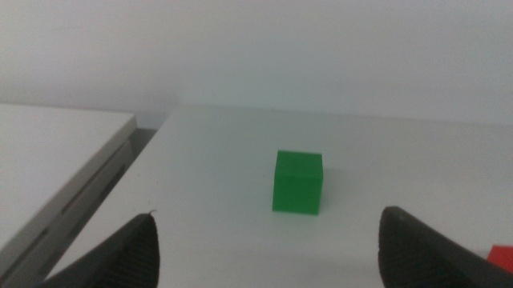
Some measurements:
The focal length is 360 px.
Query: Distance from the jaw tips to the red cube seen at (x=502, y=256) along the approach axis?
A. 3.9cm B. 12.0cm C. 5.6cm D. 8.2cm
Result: B. 12.0cm
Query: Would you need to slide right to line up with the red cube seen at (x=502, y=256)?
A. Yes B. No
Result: A. Yes
